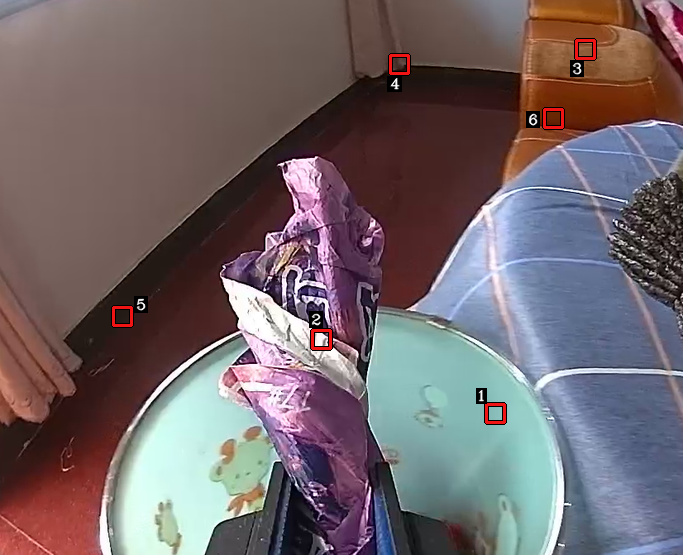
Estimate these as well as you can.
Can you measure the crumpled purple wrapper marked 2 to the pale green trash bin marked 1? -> approx 17.7cm
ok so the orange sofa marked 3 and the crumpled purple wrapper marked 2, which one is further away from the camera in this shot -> That would be the orange sofa.
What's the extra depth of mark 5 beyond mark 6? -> I'd say 17.3cm.
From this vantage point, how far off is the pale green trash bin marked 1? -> Depth: 27.2cm.
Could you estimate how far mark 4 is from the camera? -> The camera is 252.0cm from mark 4.
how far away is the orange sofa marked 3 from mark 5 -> Looks like 134.6cm.
